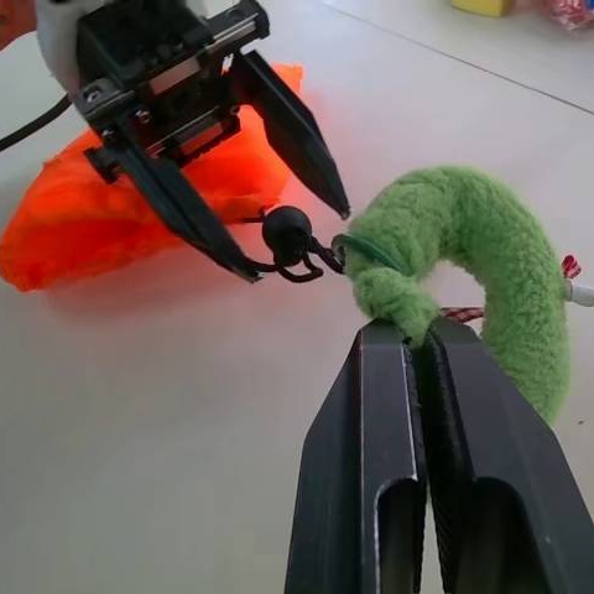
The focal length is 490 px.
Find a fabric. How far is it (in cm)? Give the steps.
Pixel: (456, 215)
Endpoints: (366, 210), (566, 326)
Size in pixels = √((566 - 366)² + (326 - 210)²) = 231 px
Actual size ≈ 5.6 cm
Distance = focal length × actual size / size in pixels = 490 × 5.6 / 231 = 11.9 cm
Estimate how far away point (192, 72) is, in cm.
18.5
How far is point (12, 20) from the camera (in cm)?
21.5
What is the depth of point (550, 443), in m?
0.063
